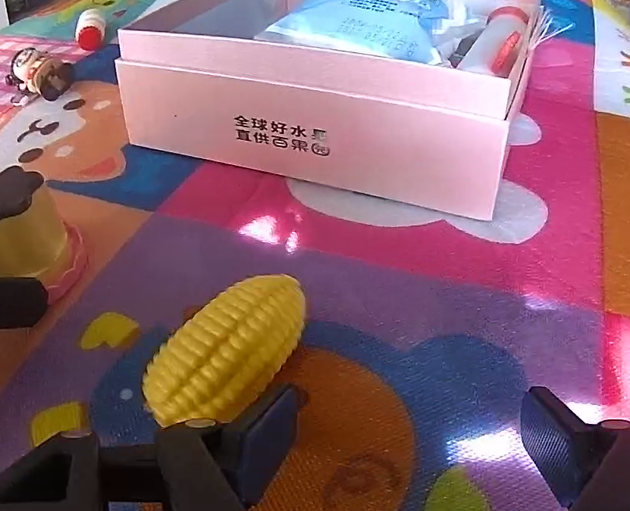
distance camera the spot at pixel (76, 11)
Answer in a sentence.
From where the picture was taken, the spot at pixel (76, 11) is about 0.507 meters away.
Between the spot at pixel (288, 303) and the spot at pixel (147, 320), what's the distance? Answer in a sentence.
Measured point to point, the spot at pixel (288, 303) and the spot at pixel (147, 320) are 0.074 meters apart.
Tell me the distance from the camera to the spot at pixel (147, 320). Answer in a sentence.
The distance from the camera to the spot at pixel (147, 320) comes out to 0.206 meters.
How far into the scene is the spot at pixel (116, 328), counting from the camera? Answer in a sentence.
The image puts the spot at pixel (116, 328) at a depth of 0.203 meters.
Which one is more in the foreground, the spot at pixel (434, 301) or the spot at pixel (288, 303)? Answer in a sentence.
Of the spot at pixel (434, 301) and the spot at pixel (288, 303), the one in front from the camera's view is the spot at pixel (288, 303).
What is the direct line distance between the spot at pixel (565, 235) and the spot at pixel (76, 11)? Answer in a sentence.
The direct distance between the spot at pixel (565, 235) and the spot at pixel (76, 11) works out to 0.513 meters.
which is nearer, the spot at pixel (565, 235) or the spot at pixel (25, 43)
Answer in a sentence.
For the spot at pixel (565, 235) versus the spot at pixel (25, 43), closer to the camera is the spot at pixel (565, 235).
